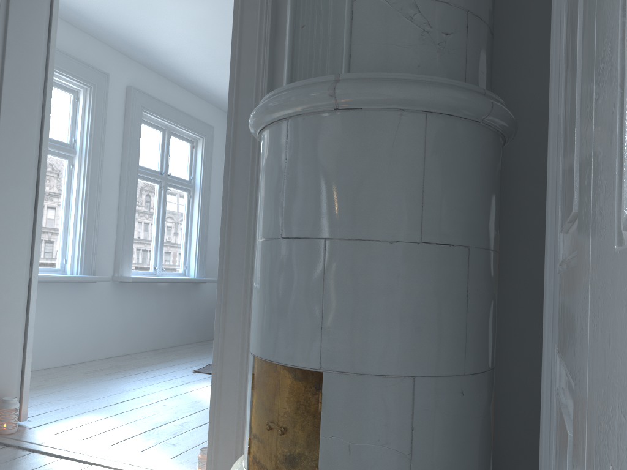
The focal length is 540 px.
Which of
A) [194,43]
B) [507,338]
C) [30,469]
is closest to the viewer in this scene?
[507,338]

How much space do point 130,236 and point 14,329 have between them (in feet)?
7.94

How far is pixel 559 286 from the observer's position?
798 mm

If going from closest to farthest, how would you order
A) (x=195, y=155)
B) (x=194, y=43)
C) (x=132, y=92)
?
(x=194, y=43) → (x=132, y=92) → (x=195, y=155)

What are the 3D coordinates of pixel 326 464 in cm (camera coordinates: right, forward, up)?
(3, 127, -51)

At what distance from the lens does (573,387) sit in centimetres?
53

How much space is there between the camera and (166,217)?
5842 mm

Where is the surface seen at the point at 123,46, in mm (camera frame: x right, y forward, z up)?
(-1698, 4866, 1782)

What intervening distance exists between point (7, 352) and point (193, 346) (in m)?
3.29

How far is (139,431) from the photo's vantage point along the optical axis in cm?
282

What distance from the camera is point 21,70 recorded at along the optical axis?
2.74m

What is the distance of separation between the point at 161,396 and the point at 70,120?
251cm

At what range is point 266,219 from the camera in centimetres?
146

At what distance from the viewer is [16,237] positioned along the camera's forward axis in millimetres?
2747

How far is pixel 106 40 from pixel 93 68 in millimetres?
328

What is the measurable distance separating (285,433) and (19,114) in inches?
90.1

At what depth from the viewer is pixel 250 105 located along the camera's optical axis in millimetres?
2081

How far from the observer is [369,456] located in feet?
4.10

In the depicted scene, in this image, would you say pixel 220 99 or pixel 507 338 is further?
pixel 220 99

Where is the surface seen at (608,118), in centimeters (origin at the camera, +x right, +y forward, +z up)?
(17, 32, 7)

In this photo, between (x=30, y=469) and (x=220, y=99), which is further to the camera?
(x=220, y=99)

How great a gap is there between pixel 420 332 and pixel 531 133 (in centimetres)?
87

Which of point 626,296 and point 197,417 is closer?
point 626,296
